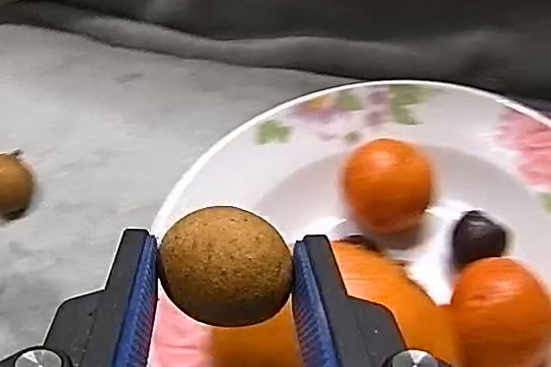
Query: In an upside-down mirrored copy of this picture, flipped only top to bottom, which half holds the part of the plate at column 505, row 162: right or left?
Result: right
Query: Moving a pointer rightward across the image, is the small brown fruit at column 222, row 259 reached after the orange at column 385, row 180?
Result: no
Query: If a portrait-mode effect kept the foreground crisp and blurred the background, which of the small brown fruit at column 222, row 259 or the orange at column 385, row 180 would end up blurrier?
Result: the orange
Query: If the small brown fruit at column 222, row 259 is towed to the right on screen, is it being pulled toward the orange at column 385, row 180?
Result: yes
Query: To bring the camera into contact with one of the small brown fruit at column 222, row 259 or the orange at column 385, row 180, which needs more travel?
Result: the orange
